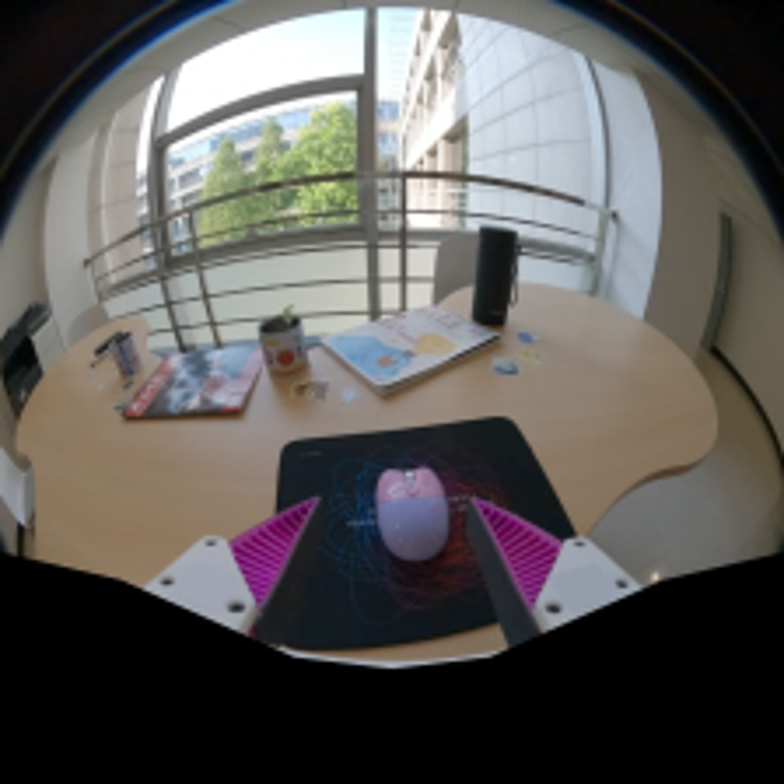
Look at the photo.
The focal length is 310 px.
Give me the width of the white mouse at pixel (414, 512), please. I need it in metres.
0.058 metres.

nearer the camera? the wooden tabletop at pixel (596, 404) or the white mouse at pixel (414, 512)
The white mouse.

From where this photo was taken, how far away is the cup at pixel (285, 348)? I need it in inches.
17.4 inches.

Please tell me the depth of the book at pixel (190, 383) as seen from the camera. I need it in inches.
18.2 inches.

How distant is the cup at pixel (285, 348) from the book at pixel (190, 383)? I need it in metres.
0.207 metres.

